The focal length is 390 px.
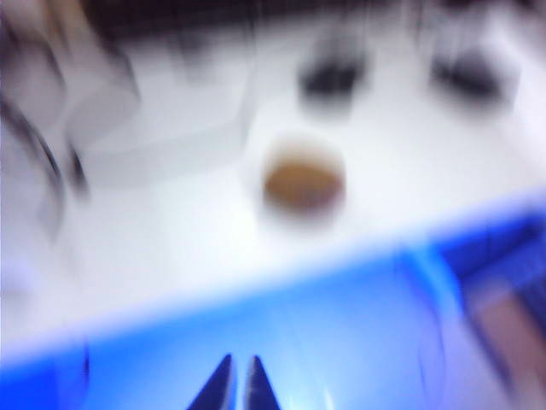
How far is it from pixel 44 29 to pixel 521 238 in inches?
19.91

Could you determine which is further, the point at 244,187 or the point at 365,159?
the point at 365,159

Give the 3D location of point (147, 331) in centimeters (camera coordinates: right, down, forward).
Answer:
(-8.5, 8.1, 24.9)

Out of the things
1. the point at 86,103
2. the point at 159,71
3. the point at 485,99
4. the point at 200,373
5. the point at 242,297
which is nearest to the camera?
the point at 200,373

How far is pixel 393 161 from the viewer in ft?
1.245

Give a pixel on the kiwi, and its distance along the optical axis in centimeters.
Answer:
(303, 184), 29.0 centimeters

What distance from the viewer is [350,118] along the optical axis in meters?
0.406

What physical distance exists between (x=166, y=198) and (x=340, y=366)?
179 millimetres

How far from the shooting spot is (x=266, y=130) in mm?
374

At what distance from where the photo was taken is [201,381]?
240 mm

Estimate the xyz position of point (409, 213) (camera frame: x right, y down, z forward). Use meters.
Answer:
(0.115, 0.007, 0.345)

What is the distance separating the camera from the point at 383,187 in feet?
1.171

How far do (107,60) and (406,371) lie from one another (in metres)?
0.387

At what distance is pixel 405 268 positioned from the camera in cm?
31.2

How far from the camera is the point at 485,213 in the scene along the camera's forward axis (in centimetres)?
36.2

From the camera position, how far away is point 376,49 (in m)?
0.496

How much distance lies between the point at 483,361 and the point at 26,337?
12.00 inches

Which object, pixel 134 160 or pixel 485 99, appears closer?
pixel 134 160
